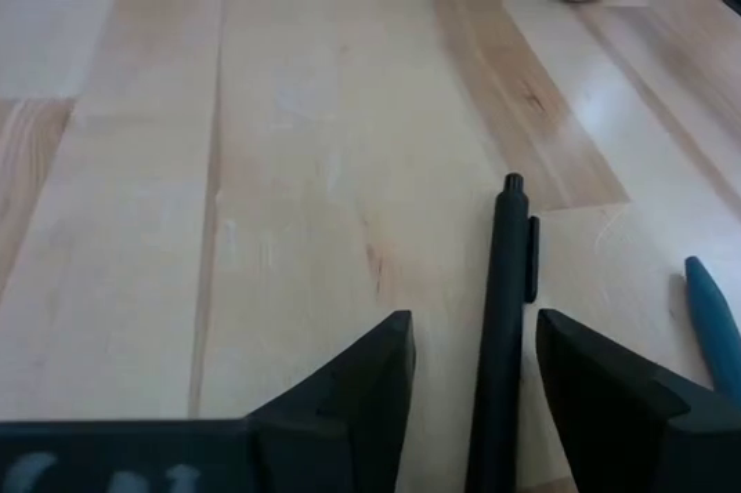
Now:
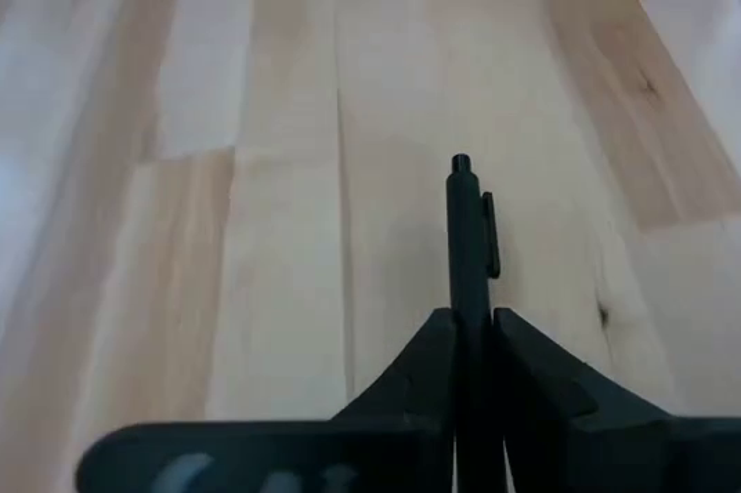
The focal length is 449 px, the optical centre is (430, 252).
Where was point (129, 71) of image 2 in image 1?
out of view
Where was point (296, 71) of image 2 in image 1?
out of view
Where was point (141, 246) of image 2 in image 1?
out of view
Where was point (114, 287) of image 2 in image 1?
out of view
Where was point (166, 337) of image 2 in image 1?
out of view
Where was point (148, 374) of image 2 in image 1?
out of view
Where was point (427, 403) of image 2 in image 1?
on the gripper
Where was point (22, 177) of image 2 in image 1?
out of view
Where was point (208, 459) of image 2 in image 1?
on the gripper
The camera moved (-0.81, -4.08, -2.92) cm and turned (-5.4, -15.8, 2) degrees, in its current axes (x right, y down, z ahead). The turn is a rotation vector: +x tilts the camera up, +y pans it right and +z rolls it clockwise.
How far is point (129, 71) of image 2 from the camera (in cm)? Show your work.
Same point in image 1: out of view, so can't triangulate
Depth ≈ 22.2 cm
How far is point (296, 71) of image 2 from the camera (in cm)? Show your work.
Same point in image 1: out of view, so can't triangulate
Depth ≈ 20.3 cm
